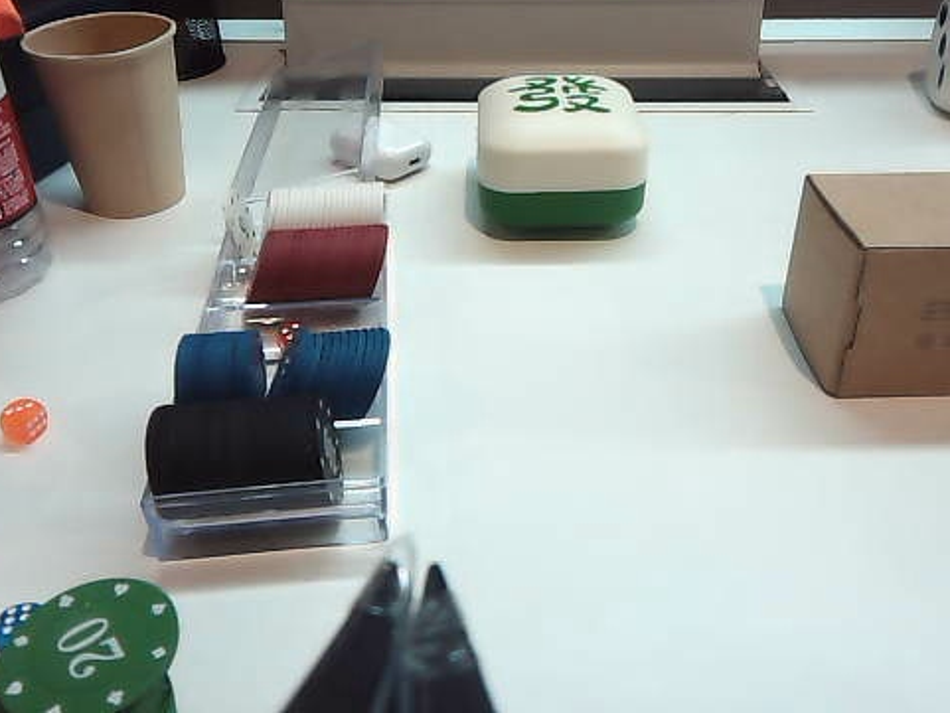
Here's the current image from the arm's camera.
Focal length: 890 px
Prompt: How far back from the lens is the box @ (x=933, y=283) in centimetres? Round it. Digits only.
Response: 33

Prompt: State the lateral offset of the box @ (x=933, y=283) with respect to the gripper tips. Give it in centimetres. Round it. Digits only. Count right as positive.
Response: 17

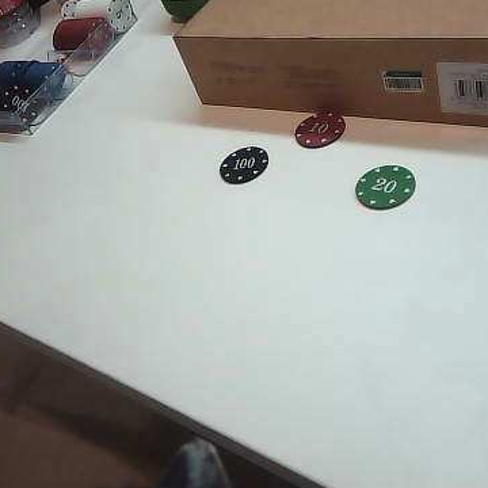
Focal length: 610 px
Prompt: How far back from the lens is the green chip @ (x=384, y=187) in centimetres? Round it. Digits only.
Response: 40

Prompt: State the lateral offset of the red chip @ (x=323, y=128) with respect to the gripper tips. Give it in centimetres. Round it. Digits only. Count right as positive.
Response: 5

